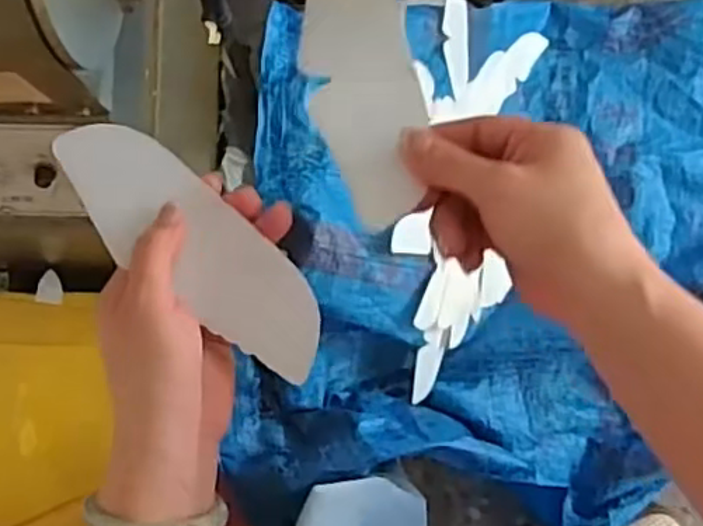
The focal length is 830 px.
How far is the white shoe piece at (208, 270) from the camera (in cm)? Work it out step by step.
Edge pixels: (60, 134), (315, 361)
Physical span ≈ 17.5 cm
Span in pixels = √((315 − 60)² + (361 − 134)²) = 341 px
Distance = focal length × physical span / span in pixels = 830 × 17.5 / 341 = 42.6 cm
